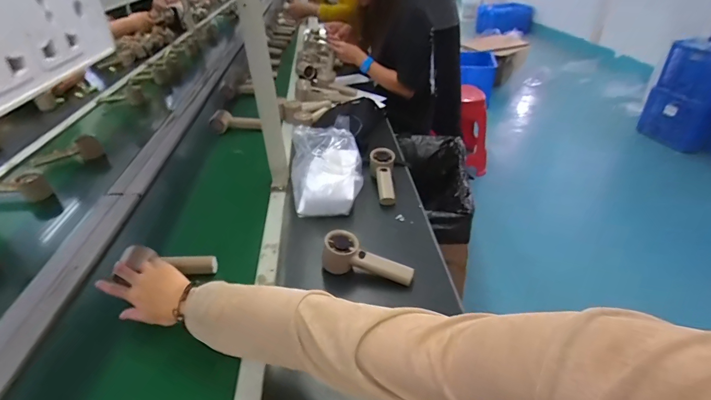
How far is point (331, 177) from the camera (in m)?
0.847
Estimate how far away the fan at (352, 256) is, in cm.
64.9
